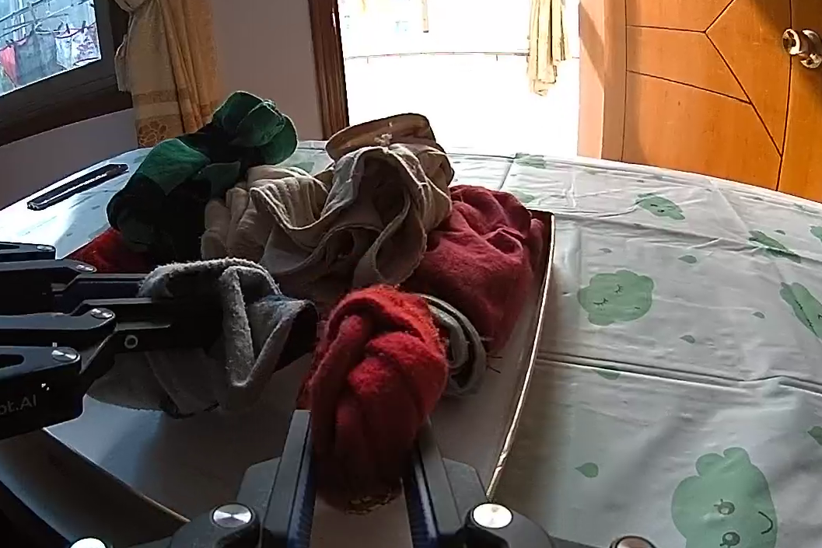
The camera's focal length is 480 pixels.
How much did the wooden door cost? The photo can't tell us what the door cost.
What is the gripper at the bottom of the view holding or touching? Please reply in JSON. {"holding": "rolled or bunched red fabric item"}
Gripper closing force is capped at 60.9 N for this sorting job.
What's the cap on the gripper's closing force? 60.9 N
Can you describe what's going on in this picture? Robot grippers are working at a pile of bunched-up fabric items on a table with a patterned cover, in a room with a window and a bright doorway.
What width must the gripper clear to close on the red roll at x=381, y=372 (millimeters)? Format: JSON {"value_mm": 28}
